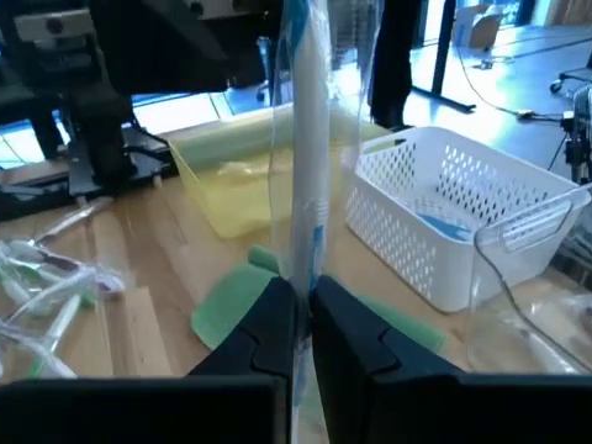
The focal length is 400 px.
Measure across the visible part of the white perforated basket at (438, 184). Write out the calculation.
Real span ≈ 16.2 cm
Edges: (384, 260), (486, 146)
Span in the image = √((486 - 384)² + (260 - 146)²) = 153 px
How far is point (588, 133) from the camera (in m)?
1.54
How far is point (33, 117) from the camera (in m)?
0.83
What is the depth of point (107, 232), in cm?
49.0
